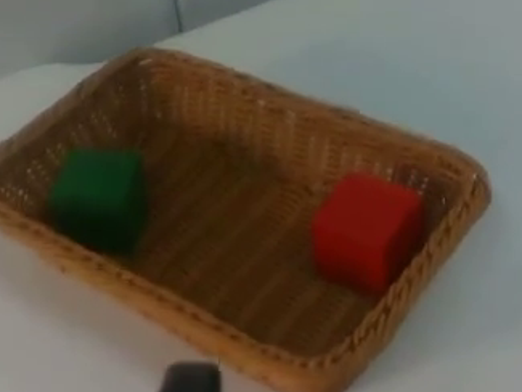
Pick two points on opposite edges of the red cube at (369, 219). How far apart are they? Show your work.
Actual size ≈ 6.5 cm
Edge pixels: (348, 284), (383, 181)
Size in pixels = √((383 - 348)² + (284 - 181)²) = 109 px
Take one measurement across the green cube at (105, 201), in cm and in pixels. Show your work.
Actual size ≈ 6.5 cm
Edge pixels: (48, 201), (146, 201)
Size in pixels = 146 - 48 = 98 px
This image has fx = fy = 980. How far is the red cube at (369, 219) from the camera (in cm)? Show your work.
Depth = focal length × actual size / size in pixels = 980 × 6.5 / 109 = 58.4 cm
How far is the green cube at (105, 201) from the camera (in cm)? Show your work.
Depth = focal length × actual size / size in pixels = 980 × 6.5 / 98 = 65.0 cm
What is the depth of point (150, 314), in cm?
54.3
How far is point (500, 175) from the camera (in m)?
0.672
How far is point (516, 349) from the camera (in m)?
0.564
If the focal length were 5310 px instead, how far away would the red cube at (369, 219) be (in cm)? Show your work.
Depth = focal length × actual size / size in pixels = 5310 × 6.5 / 109 = 316.7 cm
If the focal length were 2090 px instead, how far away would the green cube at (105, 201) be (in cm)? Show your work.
Depth = focal length × actual size / size in pixels = 2090 × 6.5 / 98 = 138.6 cm
